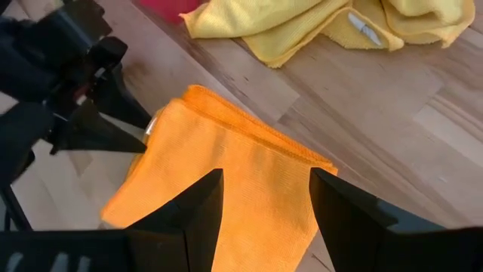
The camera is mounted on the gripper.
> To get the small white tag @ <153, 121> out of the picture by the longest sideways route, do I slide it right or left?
Right.
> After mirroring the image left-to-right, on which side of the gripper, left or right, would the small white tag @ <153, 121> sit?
Right.
